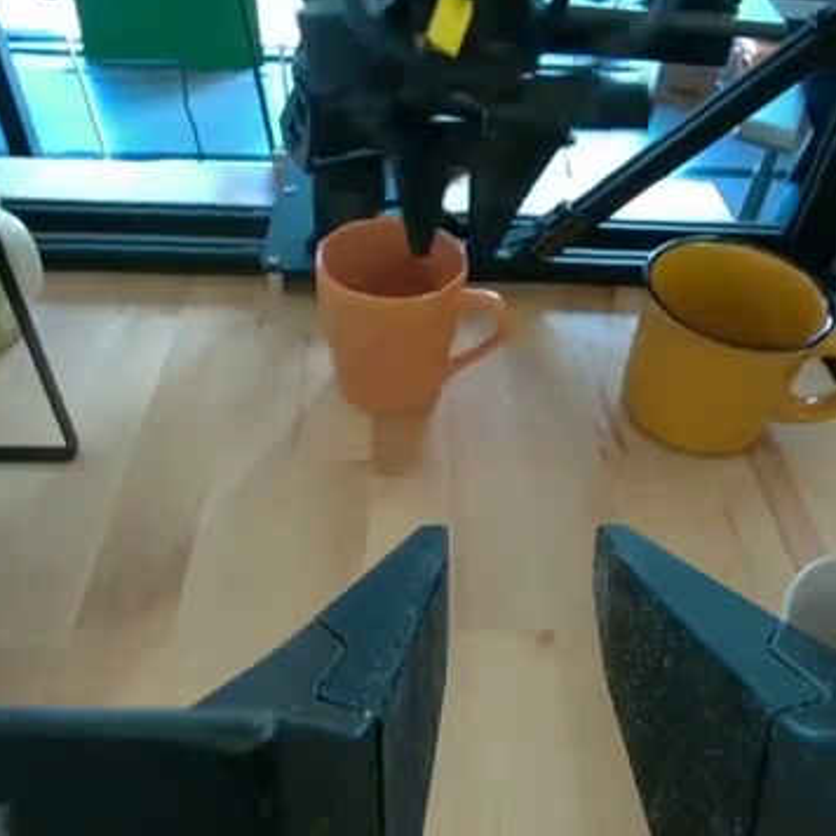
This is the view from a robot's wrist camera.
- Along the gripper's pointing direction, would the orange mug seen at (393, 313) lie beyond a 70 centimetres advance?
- No.
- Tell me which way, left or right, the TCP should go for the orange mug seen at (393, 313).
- left
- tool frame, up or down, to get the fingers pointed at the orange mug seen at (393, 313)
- Down.
